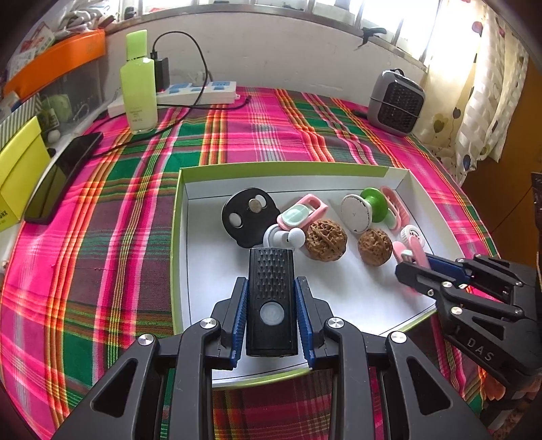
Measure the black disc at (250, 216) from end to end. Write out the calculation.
Actual size ≈ 3.4 cm
Edge pixels: (232, 196), (264, 232)
Size in the image = √((264 - 232)² + (232 - 196)²) = 48 px
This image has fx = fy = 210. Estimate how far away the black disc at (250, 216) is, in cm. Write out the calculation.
Distance from the camera = focal length × actual size / size in the image = 210 × 3.4 / 48 = 14.9 cm
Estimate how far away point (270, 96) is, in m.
0.360
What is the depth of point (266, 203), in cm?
15.2
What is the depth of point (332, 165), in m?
0.175
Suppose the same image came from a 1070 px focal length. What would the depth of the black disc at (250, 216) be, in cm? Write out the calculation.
Distance from the camera = focal length × actual size / size in the image = 1070 × 3.4 / 48 = 75.8 cm
